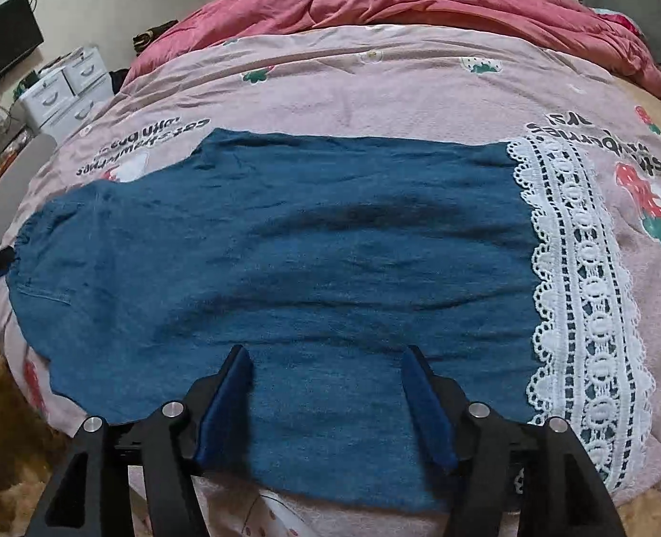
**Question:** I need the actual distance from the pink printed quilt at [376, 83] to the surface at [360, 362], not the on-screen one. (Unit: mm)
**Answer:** 294mm

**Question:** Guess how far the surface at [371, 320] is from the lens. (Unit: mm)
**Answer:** 118mm

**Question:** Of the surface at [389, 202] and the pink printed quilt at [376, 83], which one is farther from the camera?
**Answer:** the pink printed quilt at [376, 83]

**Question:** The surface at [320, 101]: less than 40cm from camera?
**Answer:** yep

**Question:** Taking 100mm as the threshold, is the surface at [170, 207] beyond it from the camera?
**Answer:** yep

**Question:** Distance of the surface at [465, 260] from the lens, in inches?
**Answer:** 4.9in

